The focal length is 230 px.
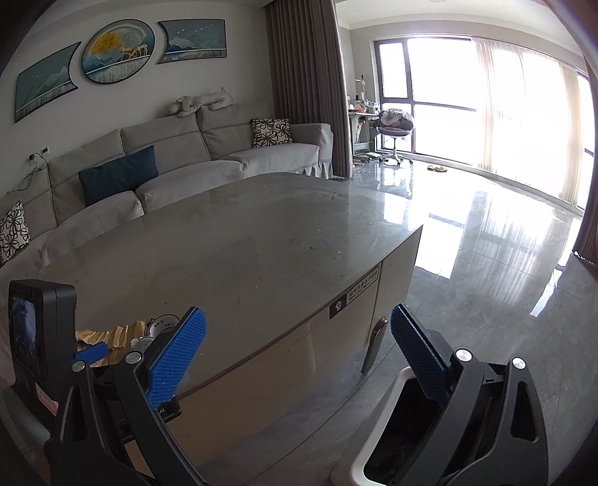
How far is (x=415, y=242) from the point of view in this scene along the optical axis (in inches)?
16.31

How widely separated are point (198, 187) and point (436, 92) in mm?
3483

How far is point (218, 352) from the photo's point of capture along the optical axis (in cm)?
20.6

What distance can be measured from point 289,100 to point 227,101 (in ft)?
2.389

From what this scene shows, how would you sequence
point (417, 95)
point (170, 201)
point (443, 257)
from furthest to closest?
point (417, 95) > point (170, 201) > point (443, 257)

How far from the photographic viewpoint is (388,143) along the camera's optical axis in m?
3.364

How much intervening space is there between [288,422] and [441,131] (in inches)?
149.71

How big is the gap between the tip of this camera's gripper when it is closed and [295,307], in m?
0.133

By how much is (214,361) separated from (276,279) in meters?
0.140

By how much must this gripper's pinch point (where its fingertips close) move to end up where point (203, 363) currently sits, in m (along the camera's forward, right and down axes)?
(0.064, -0.096, 0.080)

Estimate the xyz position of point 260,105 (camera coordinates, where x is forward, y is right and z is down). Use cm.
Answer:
(209.9, -41.2, -150.8)

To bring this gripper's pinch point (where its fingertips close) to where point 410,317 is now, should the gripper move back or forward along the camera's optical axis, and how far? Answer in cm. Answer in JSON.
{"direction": "back", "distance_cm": 4.1}

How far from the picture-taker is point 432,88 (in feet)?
7.879

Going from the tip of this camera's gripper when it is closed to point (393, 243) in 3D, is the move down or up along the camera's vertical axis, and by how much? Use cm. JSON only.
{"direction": "up", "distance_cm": 4.2}

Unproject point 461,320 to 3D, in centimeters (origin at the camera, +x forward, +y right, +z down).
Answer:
(61.7, 56.0, 25.6)

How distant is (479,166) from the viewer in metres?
2.415

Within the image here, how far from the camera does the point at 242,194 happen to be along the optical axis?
25.51 inches

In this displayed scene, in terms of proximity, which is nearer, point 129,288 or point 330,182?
point 129,288

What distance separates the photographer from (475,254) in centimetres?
93.8

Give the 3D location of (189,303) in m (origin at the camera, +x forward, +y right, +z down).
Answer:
(0.271, -0.144, 0.074)

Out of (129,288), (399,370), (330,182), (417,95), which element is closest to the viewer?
(129,288)

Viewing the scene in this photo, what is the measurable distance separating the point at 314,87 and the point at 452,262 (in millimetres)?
1995

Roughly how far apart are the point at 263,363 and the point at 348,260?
0.185 meters

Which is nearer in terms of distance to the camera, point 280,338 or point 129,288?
point 280,338

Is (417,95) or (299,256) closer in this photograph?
(299,256)

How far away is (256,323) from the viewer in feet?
0.787

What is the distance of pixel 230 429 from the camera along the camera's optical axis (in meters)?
0.229
